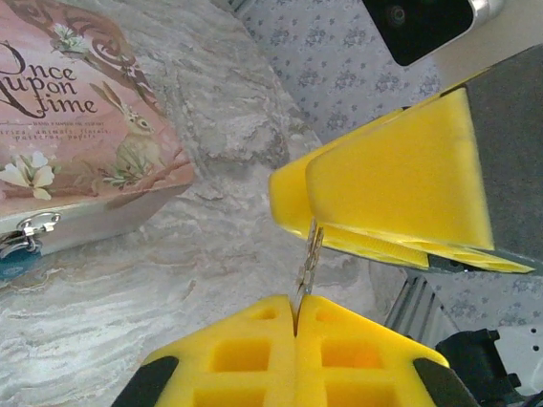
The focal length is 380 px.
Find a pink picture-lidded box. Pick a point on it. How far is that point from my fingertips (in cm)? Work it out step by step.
Where the fingertips would meet: at (294, 319), depth ≈ 9.3 cm
Pink picture-lidded box: at (79, 144), depth ≈ 24.1 cm
Forward = object depth − fingertip depth = 24.1 − 9.3 = 14.8 cm
Right of the fingertips ≈ -13.7 cm
Down from the fingertips ≈ -5.7 cm
Distance = √(forward² + right² + down²) = √(14.8² + (-13.7)² + (-5.7)²) = 21.0 cm
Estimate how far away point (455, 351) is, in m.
0.43
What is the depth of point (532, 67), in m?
0.09
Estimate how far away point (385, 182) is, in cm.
8.2
